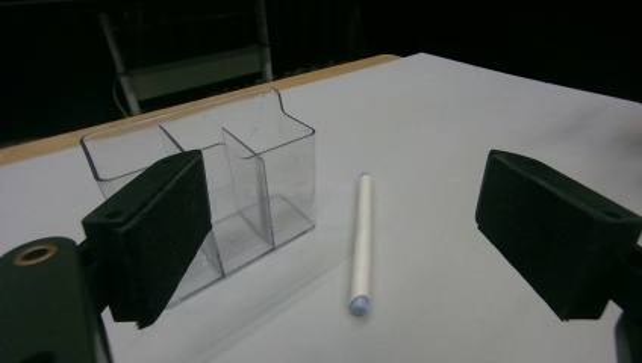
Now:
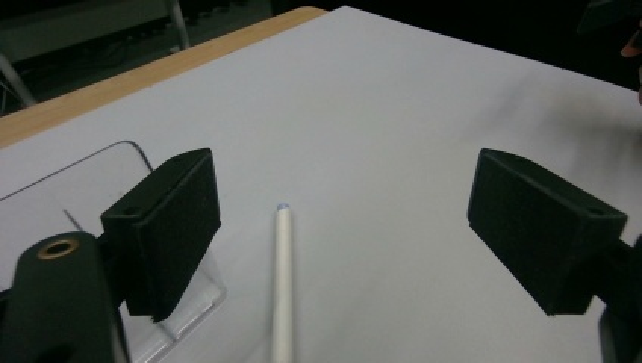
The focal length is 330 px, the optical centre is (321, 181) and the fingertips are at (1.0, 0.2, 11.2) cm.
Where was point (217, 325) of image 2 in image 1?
[307, 246]
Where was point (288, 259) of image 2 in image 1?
[369, 208]
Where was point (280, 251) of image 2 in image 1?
[362, 202]
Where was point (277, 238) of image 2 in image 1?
[360, 194]
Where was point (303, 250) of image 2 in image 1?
[380, 206]
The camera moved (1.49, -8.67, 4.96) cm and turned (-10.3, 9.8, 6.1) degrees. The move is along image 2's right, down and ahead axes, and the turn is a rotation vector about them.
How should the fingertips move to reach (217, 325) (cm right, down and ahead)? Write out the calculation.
Match in image 1: (307, 246)
Lens distortion: small
With the camera's turn undone = (307, 246) rotated by (10.3, -9.8, -6.1) degrees = (254, 191)
Disparity in y = 191 - 325 = -134 px
Pixels from centre = 191 - 181 = 10 px
Depth = (focal length * move down - pixels from centre * move ahead) / disparity = (330 * (-8.67) - 10 * 4.96) / (-134) = (-2861.1 - 49.6) / (-134) = -2910.7 / (-134) = 21.7 cm
Right of the camera = (x - centre x) * depth / focal length = (217 - 321) * 21.7 / 330 = -6.8 cm
Down from the camera = (y - centre y) * depth / focal length = (325 - 181) * 21.7 / 330 = 9.5 cm
Offset = (right, down, depth) - fingertips = (-6.8, 9.5, 21.7) - (1.0, 0.2, 11.2) = (-7.8, 9.3, 10.5) cm
Between the fingers? no
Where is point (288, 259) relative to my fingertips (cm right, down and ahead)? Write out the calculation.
Match in image 1: (369, 208)
Lens distortion: small
With the camera's turn undone = (369, 208) rotated by (10.3, -9.8, -6.1) degrees = (312, 146)
Disparity in y = 146 - 259 = -113 px
Pixels from centre = 146 - 181 = -35 px
Depth = (focal length * move down - pixels from centre * move ahead) / disparity = (330 * (-8.67) - (-35) * 4.96) / (-113) = (-2861.1 - (-173.6)) / (-113) = -2687.5 / (-113) = 23.8 cm
Right of the camera = (x - centre x) * depth / focal length = (288 - 321) * 23.8 / 330 = -2.4 cm
Down from the camera = (y - centre y) * depth / focal length = (259 - 181) * 23.8 / 330 = 5.6 cm
Offset = (right, down, depth) - fingertips = (-2.4, 5.6, 23.8) - (1.0, 0.2, 11.2) = (-3.4, 5.4, 12.6) cm
Between the fingers? no
